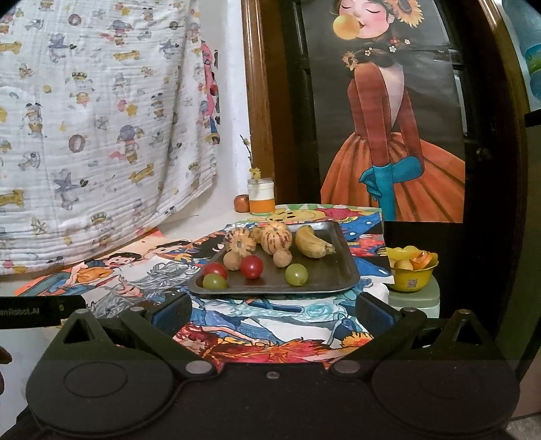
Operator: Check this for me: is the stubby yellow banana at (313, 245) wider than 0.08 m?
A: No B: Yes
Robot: A
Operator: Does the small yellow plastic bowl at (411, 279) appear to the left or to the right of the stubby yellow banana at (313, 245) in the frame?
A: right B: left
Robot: A
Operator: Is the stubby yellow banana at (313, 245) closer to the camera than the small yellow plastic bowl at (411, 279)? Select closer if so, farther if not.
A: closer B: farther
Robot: A
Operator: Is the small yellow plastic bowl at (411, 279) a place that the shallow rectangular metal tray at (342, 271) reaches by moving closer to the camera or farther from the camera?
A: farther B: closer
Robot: A
